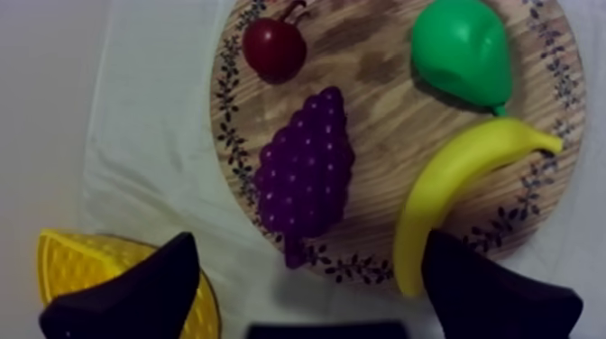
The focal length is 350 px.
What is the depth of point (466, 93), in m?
0.213
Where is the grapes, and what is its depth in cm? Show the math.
Position in the image: (307, 171)
Endpoints: (285, 263), (318, 94)
Apparent span = √((318 - 285)² + (263 - 94)²) = 172 px
Physical span ≈ 13.1 cm
Distance from the camera = focal length · physical span / apparent span = 350 · 13.1 / 172 = 26.7 cm
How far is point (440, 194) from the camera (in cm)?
22.1
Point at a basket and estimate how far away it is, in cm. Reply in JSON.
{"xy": [99, 271], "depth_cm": 42.1}
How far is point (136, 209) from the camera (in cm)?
40.0
